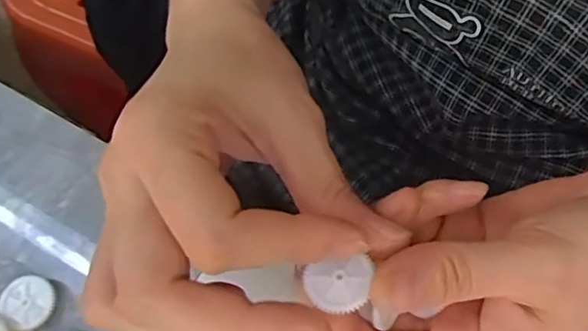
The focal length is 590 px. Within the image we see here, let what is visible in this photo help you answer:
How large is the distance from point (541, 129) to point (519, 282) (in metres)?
0.165

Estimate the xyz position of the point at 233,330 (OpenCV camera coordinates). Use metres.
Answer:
(-0.016, 0.046, 0.166)

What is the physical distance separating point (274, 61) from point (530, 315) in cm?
12.5

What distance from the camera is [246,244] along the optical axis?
0.163 meters

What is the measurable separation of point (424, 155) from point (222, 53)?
0.204 meters

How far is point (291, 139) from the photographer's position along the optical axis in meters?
0.198

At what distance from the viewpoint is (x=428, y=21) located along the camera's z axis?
259 mm

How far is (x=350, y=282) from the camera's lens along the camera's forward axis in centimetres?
17.9

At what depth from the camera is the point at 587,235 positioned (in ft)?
0.560

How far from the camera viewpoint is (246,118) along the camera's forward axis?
0.644 ft

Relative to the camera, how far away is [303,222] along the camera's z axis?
0.170 m

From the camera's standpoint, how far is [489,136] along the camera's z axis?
0.315 meters

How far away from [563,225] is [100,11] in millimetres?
531

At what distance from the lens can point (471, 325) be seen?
190mm

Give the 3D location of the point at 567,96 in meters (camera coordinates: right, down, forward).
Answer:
(0.120, -0.030, 0.242)

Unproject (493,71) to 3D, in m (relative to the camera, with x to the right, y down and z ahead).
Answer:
(0.094, -0.044, 0.263)
